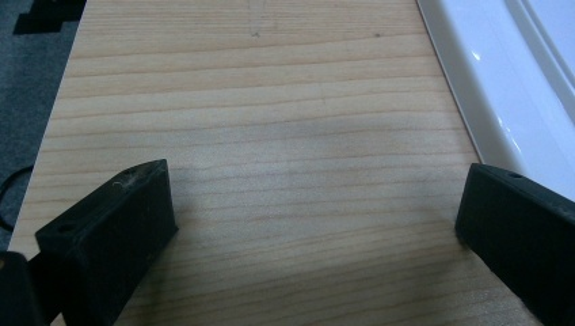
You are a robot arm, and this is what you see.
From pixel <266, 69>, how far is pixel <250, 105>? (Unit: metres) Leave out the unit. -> 0.019
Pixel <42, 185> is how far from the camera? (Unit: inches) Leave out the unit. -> 4.0
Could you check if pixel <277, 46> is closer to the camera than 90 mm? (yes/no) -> No
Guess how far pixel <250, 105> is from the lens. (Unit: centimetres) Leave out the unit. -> 11.5
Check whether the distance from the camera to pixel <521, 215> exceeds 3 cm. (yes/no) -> Yes
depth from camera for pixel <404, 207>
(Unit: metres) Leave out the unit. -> 0.099
